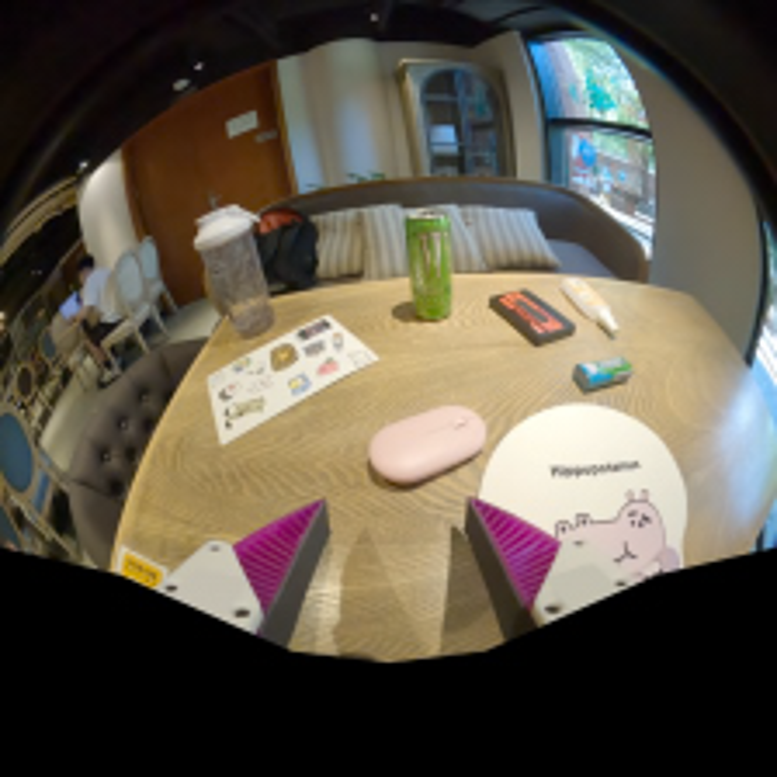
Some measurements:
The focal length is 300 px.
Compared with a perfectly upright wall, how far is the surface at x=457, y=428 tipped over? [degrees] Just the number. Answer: 85
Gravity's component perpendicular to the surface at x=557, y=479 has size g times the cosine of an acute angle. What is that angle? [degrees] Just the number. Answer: 1
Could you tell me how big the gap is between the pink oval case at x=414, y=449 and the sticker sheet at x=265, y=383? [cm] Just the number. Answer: 11.5
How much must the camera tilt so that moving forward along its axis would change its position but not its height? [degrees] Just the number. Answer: 44
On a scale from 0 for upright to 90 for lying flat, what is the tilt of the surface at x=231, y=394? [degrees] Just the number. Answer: 89
